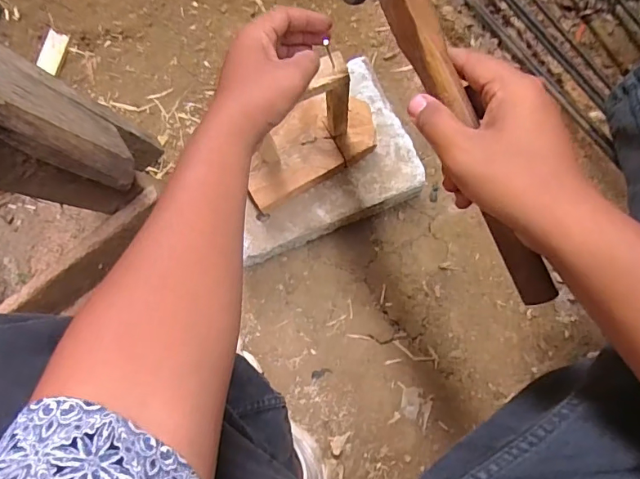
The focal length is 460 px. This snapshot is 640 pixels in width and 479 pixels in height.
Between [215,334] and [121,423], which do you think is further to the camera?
[215,334]

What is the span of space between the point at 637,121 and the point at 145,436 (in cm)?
54.3

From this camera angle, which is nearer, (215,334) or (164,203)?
(215,334)

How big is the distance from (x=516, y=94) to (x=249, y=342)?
1.637 ft

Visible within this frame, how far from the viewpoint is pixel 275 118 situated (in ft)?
1.232

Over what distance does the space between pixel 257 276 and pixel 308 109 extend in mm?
246

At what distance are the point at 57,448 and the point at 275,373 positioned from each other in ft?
1.553

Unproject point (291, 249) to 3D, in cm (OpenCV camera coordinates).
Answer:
(-4.2, 1.5, 67.2)

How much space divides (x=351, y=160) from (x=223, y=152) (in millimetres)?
274

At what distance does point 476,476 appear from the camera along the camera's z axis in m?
0.298

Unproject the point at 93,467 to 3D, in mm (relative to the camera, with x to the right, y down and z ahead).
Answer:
(-90, 91, 184)

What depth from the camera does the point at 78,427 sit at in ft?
0.646

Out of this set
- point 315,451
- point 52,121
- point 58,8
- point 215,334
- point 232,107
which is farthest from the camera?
point 58,8

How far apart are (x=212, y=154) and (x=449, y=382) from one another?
1.508 feet

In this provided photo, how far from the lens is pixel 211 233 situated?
0.962 feet

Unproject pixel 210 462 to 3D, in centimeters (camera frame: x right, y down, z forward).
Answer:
(-5.5, 11.3, 23.4)

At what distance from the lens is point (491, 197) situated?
270 mm

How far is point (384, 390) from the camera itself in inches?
24.63

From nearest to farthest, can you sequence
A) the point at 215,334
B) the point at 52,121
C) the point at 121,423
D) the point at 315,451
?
the point at 121,423, the point at 215,334, the point at 52,121, the point at 315,451

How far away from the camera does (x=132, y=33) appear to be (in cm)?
77.6

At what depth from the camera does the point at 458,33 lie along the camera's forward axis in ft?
2.298

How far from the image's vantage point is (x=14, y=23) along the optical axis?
81.7cm

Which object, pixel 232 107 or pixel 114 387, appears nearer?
pixel 114 387
